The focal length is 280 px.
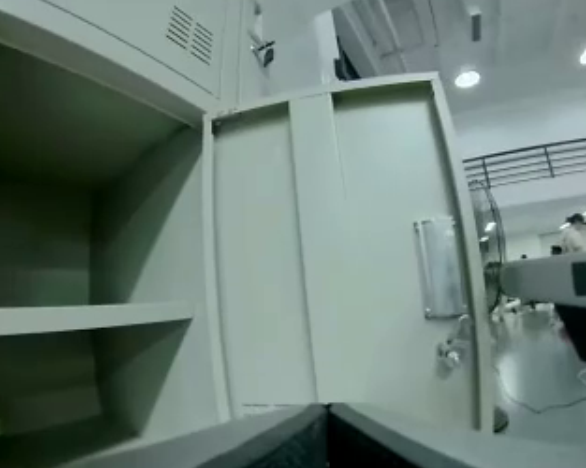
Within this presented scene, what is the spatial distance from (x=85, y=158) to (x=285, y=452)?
49.9 centimetres

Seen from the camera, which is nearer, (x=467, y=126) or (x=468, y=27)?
(x=468, y=27)

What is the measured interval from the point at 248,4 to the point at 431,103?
380 millimetres

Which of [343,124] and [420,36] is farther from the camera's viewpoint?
[420,36]

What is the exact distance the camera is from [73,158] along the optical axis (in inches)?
15.49

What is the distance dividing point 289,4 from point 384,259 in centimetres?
66.0

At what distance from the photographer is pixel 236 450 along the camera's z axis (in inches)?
2.58

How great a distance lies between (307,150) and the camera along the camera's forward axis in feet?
0.922

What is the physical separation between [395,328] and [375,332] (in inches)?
0.75

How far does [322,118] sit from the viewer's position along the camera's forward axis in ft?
0.935

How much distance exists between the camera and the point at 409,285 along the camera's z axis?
239 mm

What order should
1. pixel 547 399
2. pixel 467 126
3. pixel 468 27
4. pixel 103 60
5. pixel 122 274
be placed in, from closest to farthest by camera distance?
pixel 103 60
pixel 122 274
pixel 547 399
pixel 468 27
pixel 467 126

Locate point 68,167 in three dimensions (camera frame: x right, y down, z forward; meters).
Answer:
(-0.382, -0.119, 0.419)

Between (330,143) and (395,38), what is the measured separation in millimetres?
4881

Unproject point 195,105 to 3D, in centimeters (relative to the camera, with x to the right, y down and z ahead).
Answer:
(-10.8, -14.2, 29.7)

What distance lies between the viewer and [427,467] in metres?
0.052

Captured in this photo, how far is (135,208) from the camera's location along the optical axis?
418mm

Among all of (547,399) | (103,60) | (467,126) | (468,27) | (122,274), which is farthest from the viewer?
(467,126)

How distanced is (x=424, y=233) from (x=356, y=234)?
0.062 metres

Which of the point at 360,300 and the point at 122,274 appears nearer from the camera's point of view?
the point at 360,300

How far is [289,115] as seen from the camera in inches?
11.63

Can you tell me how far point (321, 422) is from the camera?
0.091 metres

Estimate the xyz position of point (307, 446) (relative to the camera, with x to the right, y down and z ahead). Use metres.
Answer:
(0.004, 0.073, 0.082)
